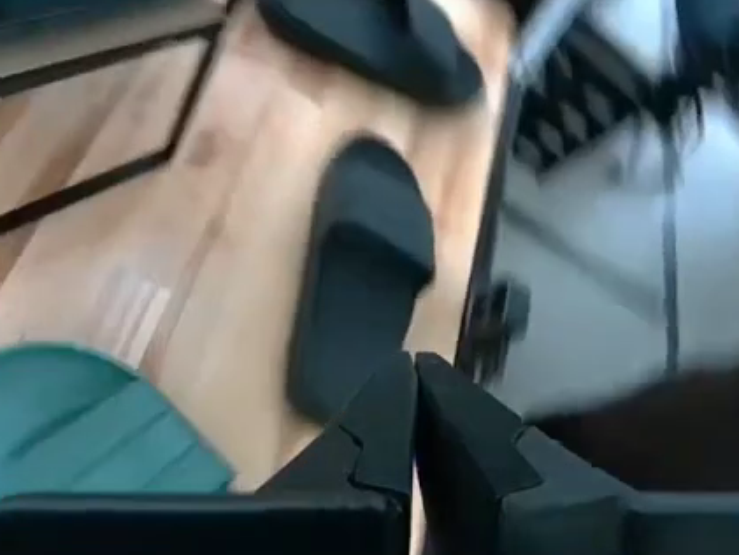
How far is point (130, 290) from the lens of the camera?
359 millimetres

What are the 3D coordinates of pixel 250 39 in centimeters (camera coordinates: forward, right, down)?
(47.8, -10.0, -20.0)

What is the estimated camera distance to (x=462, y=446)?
70mm

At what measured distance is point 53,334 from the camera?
1.076ft

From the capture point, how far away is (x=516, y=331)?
455 millimetres

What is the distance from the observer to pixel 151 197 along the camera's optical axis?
1.269 feet

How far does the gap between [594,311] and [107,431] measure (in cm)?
197.0

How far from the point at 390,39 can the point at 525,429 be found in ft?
1.65

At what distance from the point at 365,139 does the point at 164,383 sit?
25.0 centimetres

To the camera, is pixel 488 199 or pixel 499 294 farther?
pixel 488 199

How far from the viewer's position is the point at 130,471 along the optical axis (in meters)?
0.28

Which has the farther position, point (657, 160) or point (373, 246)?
point (657, 160)

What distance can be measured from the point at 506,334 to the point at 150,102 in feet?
1.05

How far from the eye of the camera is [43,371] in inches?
11.46

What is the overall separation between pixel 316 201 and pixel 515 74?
350 mm

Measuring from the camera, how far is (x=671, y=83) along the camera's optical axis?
0.78 meters

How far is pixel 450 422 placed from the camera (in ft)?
0.25

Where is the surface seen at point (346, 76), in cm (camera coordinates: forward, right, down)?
(52.4, -2.1, -18.5)

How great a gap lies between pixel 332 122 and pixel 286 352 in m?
0.21

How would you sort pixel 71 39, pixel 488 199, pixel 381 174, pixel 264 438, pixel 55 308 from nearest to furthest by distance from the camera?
pixel 71 39
pixel 55 308
pixel 264 438
pixel 381 174
pixel 488 199

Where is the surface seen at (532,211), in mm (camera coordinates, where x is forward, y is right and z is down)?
(2034, 583, -235)

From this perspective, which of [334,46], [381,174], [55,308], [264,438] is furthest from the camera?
[334,46]
